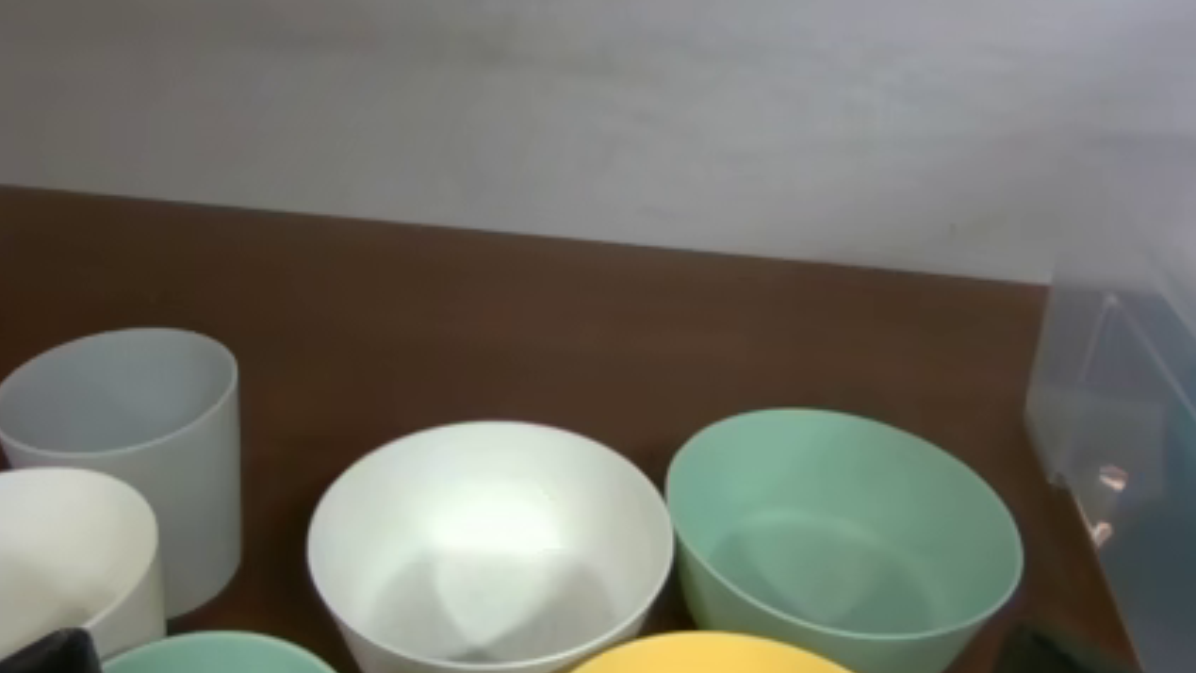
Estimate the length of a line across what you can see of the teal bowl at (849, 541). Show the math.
Actual span: about 11.7 cm
Edges: (668, 480), (1004, 601)
Apparent span = sqrt((1004 - 668)^2 + (601 - 480)^2) = 357 px
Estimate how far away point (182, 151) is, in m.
0.654
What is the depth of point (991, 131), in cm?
55.8
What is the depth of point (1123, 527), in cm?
33.6
